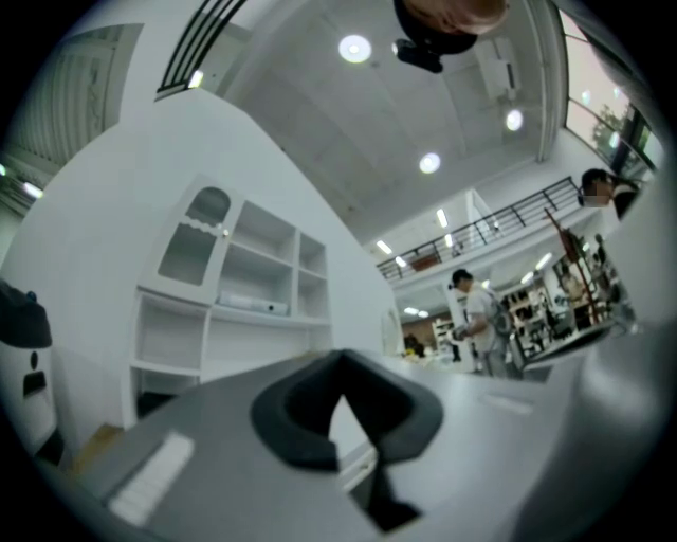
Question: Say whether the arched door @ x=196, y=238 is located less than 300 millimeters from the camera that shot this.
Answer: no

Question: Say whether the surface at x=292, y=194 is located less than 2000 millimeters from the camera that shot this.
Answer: yes

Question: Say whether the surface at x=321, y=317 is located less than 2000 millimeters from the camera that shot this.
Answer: yes

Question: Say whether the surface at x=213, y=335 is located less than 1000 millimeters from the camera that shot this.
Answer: yes

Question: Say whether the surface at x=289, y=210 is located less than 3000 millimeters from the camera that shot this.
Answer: yes

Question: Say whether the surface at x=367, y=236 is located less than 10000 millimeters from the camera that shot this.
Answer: yes

